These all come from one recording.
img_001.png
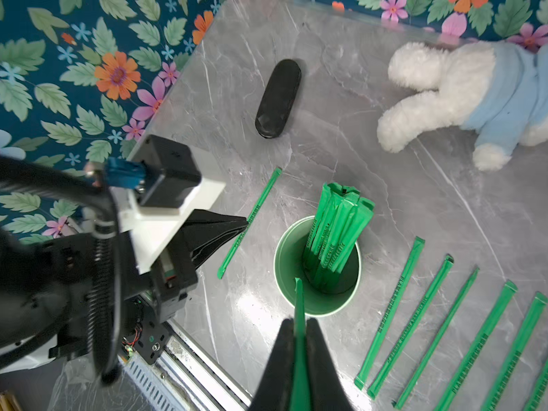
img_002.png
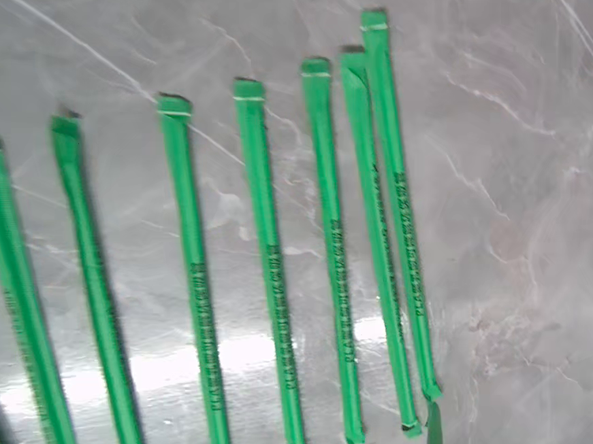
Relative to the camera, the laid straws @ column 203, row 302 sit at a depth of 11.0 inches.
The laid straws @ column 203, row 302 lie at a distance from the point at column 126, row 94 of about 4.2 inches.
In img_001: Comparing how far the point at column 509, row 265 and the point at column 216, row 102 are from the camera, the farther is the point at column 216, row 102.
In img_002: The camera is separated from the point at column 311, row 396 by 11.8 inches.
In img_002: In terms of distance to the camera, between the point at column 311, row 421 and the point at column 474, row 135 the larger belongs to the point at column 311, row 421.
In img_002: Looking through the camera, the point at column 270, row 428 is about 12.0 inches away.
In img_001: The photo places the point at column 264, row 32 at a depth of 21.9 inches.
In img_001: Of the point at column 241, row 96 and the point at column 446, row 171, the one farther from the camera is the point at column 241, row 96.
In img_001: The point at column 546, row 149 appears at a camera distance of 12.7 inches.
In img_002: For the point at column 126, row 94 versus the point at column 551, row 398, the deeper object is the point at column 551, row 398.
